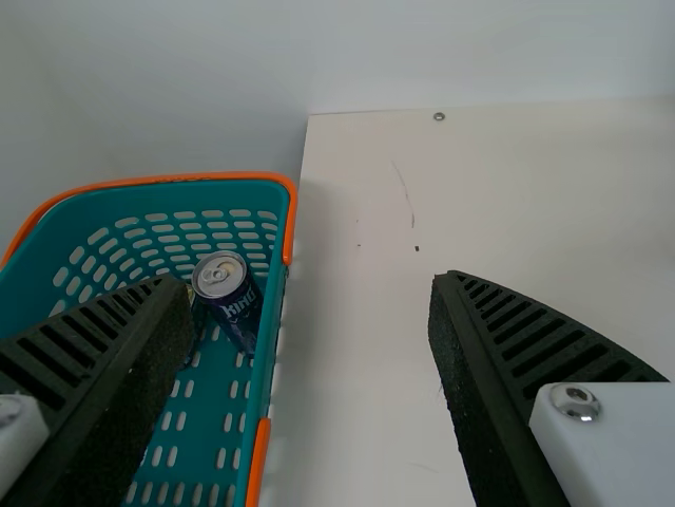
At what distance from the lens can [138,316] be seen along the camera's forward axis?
0.097 metres

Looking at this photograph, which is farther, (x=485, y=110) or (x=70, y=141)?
(x=70, y=141)

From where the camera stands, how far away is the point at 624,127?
0.477 metres

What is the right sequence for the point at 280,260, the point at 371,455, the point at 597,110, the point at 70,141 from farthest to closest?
the point at 70,141
the point at 597,110
the point at 280,260
the point at 371,455

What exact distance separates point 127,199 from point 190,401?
24.8 cm

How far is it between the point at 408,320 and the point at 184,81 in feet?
1.355

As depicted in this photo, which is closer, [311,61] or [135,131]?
[311,61]

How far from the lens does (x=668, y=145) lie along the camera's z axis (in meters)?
0.454

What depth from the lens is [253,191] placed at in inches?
17.39

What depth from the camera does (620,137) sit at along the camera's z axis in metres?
0.468

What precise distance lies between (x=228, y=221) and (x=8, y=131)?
0.914 feet

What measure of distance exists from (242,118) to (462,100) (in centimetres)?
29.4

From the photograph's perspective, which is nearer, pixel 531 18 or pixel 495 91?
pixel 531 18

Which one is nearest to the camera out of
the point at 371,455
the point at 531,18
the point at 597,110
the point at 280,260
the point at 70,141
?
the point at 371,455

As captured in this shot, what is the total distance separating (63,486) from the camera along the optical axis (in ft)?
0.203

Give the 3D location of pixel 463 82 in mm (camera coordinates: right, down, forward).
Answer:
(155, -203, 505)

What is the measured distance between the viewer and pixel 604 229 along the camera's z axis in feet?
1.312

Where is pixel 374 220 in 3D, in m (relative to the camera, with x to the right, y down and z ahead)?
(0.039, -0.029, 0.436)

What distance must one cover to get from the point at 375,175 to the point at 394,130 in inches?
3.19

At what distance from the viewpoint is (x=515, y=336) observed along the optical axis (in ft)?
0.293

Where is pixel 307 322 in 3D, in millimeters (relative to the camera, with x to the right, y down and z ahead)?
(-28, 69, 376)

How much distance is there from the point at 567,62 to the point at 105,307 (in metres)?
0.551

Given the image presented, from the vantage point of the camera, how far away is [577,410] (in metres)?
0.065
